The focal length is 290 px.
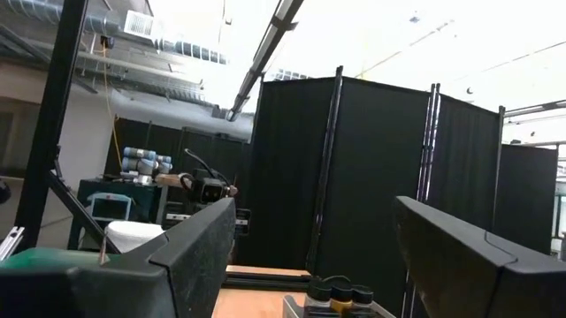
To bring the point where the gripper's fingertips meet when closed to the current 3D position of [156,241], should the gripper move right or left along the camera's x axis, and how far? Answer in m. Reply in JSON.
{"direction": "left", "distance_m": 0.042}

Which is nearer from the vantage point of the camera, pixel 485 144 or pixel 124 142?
pixel 485 144

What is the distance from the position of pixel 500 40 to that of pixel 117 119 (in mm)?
5368

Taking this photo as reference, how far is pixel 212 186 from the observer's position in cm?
61.8

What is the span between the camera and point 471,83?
11.977 ft

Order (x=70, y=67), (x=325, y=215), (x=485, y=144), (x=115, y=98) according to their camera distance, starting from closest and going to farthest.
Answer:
(x=70, y=67)
(x=325, y=215)
(x=485, y=144)
(x=115, y=98)

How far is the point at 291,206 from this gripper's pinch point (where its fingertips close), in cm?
149.4

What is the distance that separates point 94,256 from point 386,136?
135.6 cm

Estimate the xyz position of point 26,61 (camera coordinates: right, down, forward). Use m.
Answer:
(-3.666, -1.409, 4.024)

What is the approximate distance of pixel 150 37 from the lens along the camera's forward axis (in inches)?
136.41

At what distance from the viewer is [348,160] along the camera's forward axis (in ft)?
4.966

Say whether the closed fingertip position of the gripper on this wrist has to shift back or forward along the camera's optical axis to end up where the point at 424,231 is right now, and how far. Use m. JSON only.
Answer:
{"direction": "back", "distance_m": 0.025}

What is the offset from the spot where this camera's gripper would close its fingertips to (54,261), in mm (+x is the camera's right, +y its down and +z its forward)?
(-517, 204, 512)

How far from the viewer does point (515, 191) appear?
7.128 feet

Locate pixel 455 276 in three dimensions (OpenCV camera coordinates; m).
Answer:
(0.043, 0.029, 0.071)

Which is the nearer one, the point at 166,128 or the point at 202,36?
the point at 202,36

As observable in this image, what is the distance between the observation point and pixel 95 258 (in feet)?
2.146

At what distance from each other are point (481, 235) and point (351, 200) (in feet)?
4.843

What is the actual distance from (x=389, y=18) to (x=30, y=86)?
4.851 metres

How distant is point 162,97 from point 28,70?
176.7 centimetres

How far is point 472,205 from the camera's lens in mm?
1618

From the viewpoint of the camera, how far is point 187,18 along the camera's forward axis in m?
3.455

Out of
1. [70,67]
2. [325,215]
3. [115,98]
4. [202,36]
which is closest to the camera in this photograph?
[70,67]

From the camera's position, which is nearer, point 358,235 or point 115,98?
point 358,235

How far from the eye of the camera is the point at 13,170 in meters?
3.894

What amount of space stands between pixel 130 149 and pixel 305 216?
2084 mm

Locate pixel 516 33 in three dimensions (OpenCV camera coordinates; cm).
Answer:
(233.7, -128.9, 286.4)
